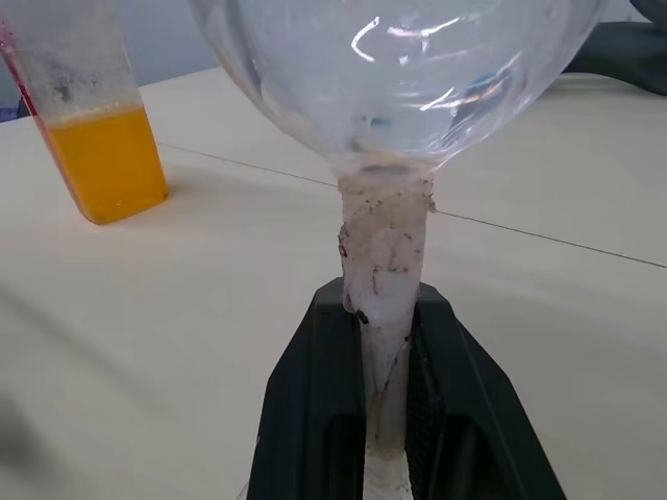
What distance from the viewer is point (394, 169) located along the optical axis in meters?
0.07

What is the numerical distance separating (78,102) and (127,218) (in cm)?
7.6

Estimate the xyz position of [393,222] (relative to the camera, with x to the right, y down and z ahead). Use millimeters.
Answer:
(11, -5, 70)

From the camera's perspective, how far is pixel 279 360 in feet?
0.21

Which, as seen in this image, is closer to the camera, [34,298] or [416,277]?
[416,277]

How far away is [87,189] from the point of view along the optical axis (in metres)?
0.24

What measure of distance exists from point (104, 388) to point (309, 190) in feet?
0.54

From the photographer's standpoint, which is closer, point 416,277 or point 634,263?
point 416,277

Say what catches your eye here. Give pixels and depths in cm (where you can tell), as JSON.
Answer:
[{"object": "orange drink", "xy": [105, 160], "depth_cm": 24.3}, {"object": "bowl", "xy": [396, 73]}]

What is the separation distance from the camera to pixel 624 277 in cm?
17.2

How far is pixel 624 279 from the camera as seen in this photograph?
17.0cm

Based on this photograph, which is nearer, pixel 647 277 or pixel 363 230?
pixel 363 230

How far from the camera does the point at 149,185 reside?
0.878ft

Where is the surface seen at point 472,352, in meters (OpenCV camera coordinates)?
(0.023, 0.017, 0.067)

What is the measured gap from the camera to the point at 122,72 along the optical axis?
226 mm

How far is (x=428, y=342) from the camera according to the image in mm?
67

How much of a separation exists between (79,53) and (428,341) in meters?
0.23

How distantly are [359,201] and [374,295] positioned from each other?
16mm
